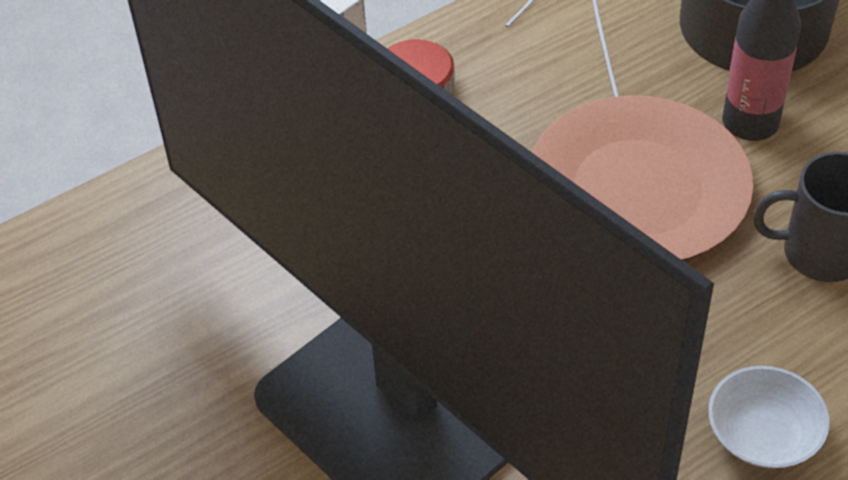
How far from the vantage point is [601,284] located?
3.031 ft

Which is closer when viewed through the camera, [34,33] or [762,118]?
[762,118]

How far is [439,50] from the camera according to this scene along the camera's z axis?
1595 mm

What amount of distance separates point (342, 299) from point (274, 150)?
0.499ft

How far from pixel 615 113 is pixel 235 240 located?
41.6 centimetres

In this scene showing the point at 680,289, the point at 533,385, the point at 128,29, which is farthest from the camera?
the point at 128,29

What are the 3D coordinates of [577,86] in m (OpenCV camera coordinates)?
(0.165, -0.165, 1.603)

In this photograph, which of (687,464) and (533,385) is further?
(687,464)

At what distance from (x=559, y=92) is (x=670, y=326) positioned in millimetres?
738

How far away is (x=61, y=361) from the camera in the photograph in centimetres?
139.9

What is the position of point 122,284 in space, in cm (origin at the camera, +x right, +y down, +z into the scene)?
(-29.4, 4.3, 145.4)

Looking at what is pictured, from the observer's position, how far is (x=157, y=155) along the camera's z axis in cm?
156.1

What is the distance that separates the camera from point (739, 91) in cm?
150.2

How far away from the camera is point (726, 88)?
1.593 metres

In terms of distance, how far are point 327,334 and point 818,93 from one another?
23.47 inches

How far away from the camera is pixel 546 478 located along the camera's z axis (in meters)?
1.160

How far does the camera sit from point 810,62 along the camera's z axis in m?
1.612
